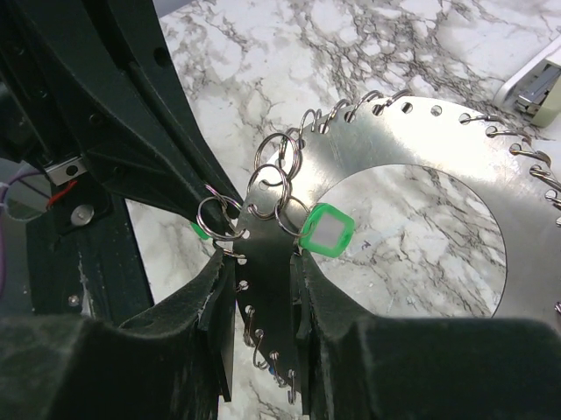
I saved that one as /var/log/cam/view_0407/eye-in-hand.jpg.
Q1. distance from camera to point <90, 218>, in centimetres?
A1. 39.8 centimetres

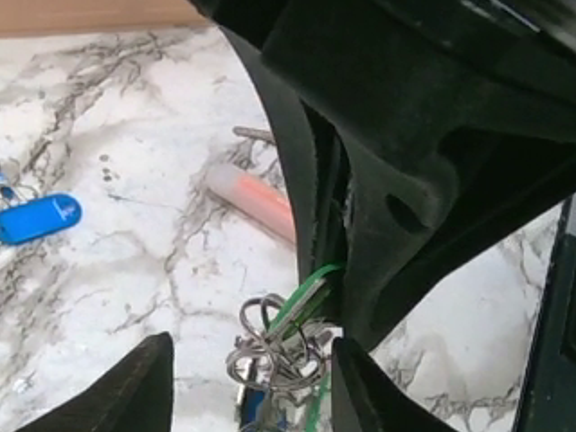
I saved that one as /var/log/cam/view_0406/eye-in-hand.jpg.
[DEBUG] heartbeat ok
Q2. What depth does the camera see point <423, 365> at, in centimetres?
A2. 36.3 centimetres

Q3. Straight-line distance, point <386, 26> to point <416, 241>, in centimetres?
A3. 5.2 centimetres

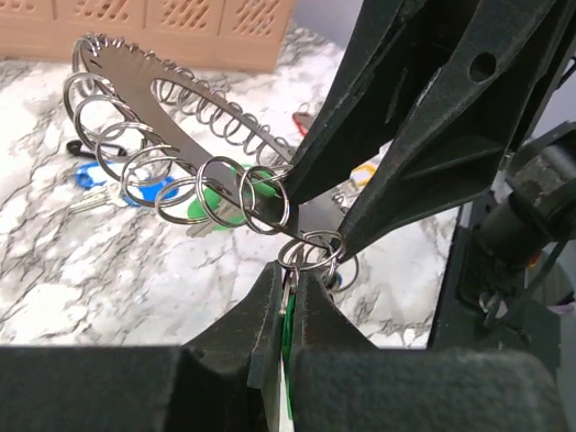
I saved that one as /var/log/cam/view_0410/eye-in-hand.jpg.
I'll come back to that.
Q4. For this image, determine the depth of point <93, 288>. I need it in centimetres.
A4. 30.9 centimetres

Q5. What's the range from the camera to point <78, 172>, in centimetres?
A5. 36.3 centimetres

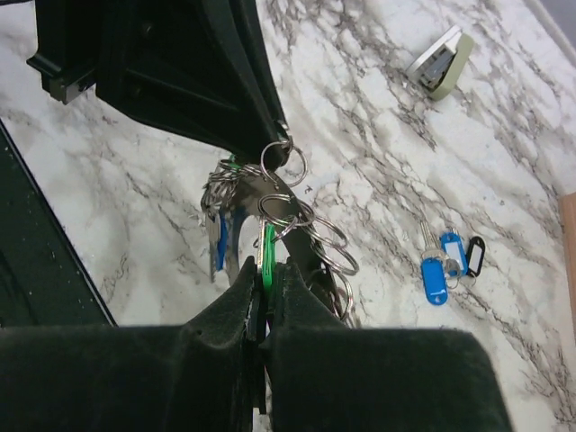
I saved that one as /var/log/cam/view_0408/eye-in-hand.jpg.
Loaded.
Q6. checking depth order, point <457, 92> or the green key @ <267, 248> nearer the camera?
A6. the green key @ <267, 248>

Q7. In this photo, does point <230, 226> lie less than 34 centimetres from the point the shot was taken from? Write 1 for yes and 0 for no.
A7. 1

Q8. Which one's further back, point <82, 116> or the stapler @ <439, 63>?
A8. the stapler @ <439, 63>

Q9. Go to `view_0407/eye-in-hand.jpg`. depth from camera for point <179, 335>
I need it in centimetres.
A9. 6.0 centimetres

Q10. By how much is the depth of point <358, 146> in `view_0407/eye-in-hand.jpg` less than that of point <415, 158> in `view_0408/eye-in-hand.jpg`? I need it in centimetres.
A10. 26.5 centimetres

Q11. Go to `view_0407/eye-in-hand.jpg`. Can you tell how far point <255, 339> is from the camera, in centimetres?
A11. 14.7 centimetres

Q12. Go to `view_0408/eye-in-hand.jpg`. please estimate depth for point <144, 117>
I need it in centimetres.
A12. 15.7 centimetres

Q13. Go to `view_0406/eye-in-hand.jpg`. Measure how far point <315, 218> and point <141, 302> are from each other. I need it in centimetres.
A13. 23.5 centimetres

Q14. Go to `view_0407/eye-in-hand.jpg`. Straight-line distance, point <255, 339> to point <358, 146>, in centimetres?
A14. 9.2 centimetres

